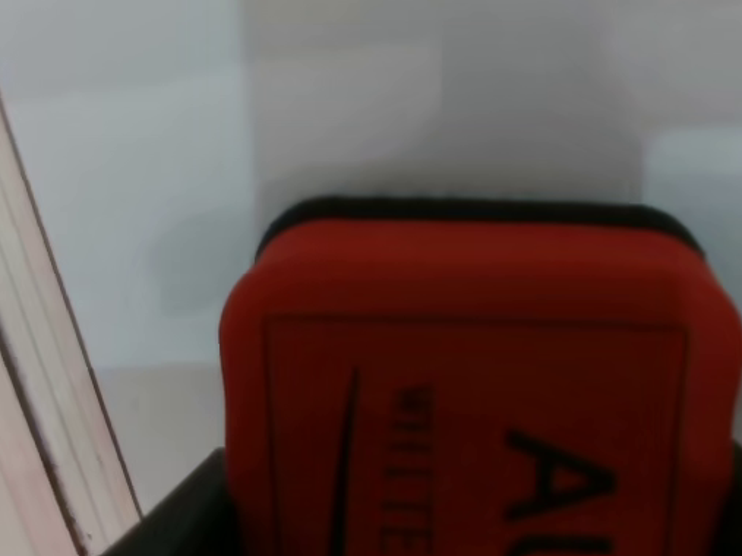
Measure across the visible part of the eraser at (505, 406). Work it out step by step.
Actual size ≈ 5.3 cm
Opposite edges: (226, 406), (735, 406)
Apparent size = 735 − 226 = 509 px
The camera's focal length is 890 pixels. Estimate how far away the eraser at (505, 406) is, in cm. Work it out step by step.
Depth = focal length × actual size / apparent size = 890 × 5.3 / 509 = 9.3 cm
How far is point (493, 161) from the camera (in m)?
0.101
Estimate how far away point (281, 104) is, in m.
0.099
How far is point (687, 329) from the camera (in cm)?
9.0
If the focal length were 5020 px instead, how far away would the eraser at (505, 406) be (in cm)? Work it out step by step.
Depth = focal length × actual size / apparent size = 5020 × 5.3 / 509 = 52.3 cm
